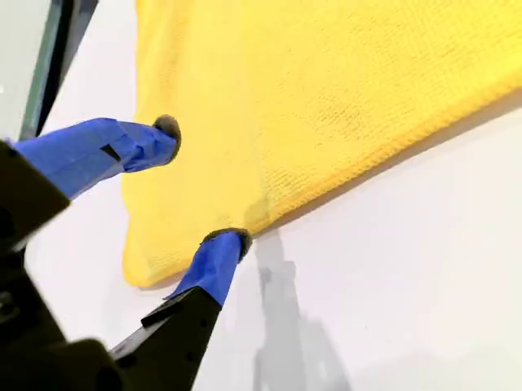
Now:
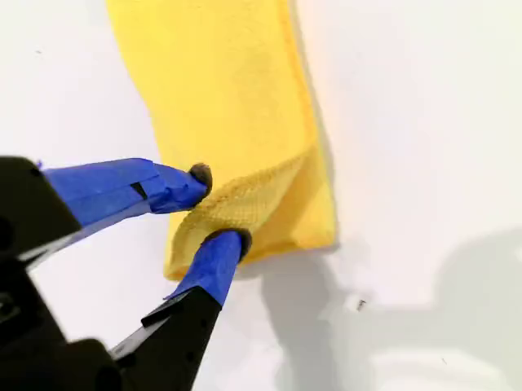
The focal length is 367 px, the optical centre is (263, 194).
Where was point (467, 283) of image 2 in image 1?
[269, 314]
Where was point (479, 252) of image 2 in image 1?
[277, 283]
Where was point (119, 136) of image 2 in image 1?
[84, 215]
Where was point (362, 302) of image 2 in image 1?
hidden
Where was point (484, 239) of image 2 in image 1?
[281, 269]
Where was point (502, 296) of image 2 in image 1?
[292, 323]
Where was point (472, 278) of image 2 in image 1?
[272, 308]
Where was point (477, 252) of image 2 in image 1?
[276, 283]
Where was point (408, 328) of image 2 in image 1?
[228, 367]
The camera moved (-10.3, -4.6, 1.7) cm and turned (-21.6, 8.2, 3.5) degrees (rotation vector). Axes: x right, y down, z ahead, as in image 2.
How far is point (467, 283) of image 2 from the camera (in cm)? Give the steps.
Same point in image 1: (269, 314)
Lens distortion: small
With the camera's turn undone = (269, 314) rotated by (21.6, -8.2, -3.5) degrees = (219, 173)
Disparity in x = 219 - 467 = -248 px
Pixels from centre = 219 - 263 = -44 px
Depth = (focal length * move right - pixels from centre * move ahead) / disparity = (367 * (-10.3) - (-44) * 1.7) / (-248) = (-3780.1 - (-74.8)) / (-248) = -3705.3 / (-248) = 14.9 cm
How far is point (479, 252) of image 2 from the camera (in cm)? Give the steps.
Same point in image 1: (277, 283)
Lens distortion: small
With the camera's turn undone = (277, 283) rotated by (21.6, -8.2, -3.5) degrees = (225, 143)
Disparity in x = 225 - 479 = -254 px
Pixels from centre = 225 - 263 = -38 px
Depth = (focal length * move right - pixels from centre * move ahead) / disparity = (367 * (-10.3) - (-38) * 1.7) / (-254) = (-3780.1 - (-64.6)) / (-254) = -3715.5 / (-254) = 14.6 cm
